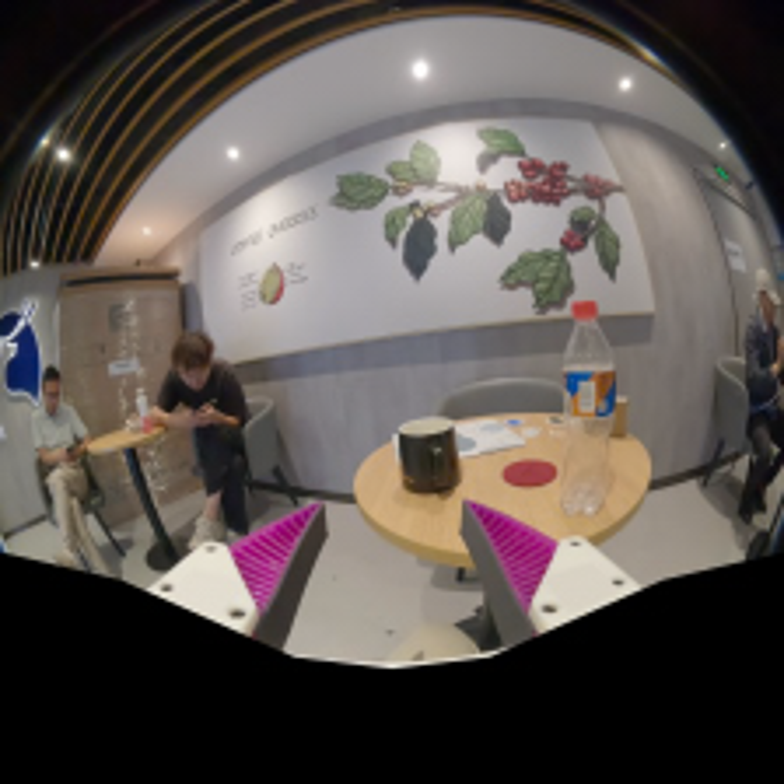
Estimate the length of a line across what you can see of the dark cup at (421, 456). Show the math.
Actual size ≈ 8.3 cm
Edges: (401, 459), (457, 452)
Apparent size = √((457 − 401)² + (459 − 452)²) = 56 px
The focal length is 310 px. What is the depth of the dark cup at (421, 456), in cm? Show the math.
Distance = focal length × actual size ÷ apparent size = 310 × 8.3 ÷ 56 = 45.9 cm
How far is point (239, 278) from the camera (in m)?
1.86
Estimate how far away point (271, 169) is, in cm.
160.0
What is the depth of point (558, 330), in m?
1.32
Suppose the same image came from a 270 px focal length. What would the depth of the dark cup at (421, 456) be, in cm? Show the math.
Distance = focal length × actual size ÷ apparent size = 270 × 8.3 ÷ 56 = 40.0 cm
